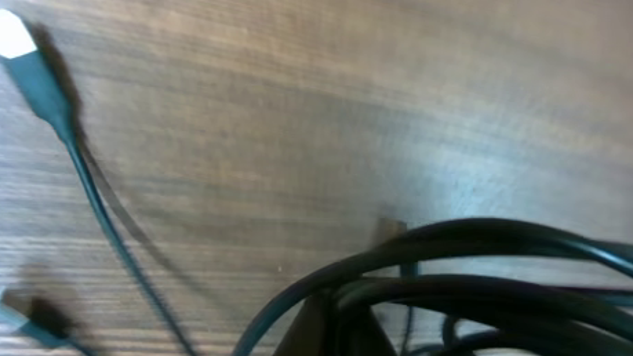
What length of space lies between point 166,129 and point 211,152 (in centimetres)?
2.2

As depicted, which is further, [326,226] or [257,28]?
[326,226]

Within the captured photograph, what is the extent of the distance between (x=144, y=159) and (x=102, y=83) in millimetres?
35

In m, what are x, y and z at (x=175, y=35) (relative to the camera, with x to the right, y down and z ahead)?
(-0.059, -0.061, 0.191)

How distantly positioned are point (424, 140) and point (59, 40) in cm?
17.4

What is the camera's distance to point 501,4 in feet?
0.81

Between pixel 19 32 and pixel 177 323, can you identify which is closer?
pixel 19 32

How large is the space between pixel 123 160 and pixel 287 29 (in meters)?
0.09

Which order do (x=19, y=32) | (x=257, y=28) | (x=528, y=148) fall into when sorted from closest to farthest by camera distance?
1. (x=19, y=32)
2. (x=257, y=28)
3. (x=528, y=148)

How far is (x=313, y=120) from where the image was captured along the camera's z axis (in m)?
0.22

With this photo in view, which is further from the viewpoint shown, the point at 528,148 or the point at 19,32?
the point at 528,148

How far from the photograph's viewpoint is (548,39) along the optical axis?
0.860 ft

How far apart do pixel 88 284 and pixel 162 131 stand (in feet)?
0.23

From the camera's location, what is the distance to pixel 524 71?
259mm

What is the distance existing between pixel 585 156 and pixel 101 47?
288 millimetres

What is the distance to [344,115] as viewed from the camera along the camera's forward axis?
8.75 inches

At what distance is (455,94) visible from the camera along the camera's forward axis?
244 mm

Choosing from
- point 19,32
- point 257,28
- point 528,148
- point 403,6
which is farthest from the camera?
point 528,148

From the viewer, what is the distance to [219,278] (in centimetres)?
21.1

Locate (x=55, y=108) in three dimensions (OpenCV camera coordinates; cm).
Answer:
(-10.1, -2.7, 17.8)

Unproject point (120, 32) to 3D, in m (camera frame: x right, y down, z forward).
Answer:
(-0.079, -0.059, 0.183)

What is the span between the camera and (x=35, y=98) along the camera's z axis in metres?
0.17

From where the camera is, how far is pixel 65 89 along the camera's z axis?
18.0cm
